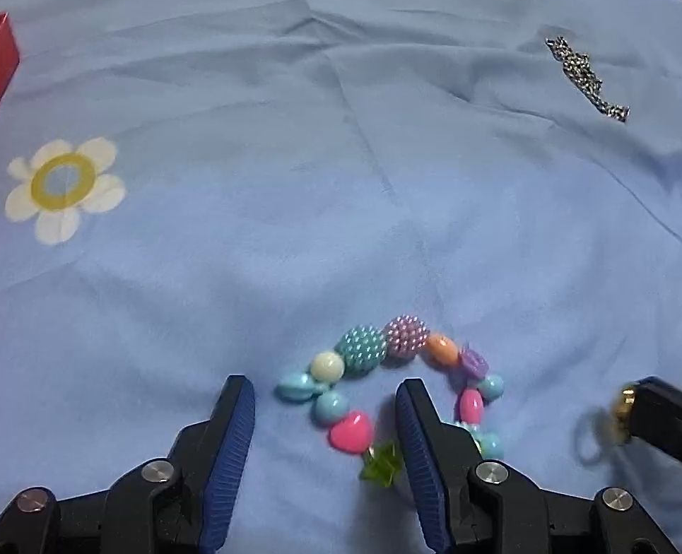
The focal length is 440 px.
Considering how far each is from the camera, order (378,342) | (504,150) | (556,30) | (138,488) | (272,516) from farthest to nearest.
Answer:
(556,30)
(504,150)
(378,342)
(272,516)
(138,488)

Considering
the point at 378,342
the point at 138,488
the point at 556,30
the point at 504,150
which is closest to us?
the point at 138,488

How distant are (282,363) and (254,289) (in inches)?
0.95

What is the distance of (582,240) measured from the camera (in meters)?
0.172

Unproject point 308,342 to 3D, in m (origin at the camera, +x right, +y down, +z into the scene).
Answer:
(-0.010, 0.019, 0.127)

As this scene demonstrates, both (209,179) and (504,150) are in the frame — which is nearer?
(209,179)

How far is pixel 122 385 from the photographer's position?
0.108 m

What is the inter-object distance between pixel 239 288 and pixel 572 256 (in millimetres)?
135

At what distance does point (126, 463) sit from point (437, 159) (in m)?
0.155

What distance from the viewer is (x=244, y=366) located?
0.392 ft

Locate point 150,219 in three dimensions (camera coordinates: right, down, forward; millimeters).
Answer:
(-61, -19, 131)

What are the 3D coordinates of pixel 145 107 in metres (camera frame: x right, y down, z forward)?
(-0.075, -0.066, 0.148)

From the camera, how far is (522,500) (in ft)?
0.223

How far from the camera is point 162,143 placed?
5.63 inches

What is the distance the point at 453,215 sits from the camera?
159mm

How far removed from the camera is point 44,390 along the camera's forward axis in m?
0.101

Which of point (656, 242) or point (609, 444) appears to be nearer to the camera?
point (609, 444)

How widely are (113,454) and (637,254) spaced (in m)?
0.231

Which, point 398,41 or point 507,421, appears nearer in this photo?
point 507,421

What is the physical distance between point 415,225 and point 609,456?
116 millimetres

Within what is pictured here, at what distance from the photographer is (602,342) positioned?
0.152 metres

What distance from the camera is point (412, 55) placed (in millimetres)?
195

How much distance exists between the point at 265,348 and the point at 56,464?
7.1 centimetres
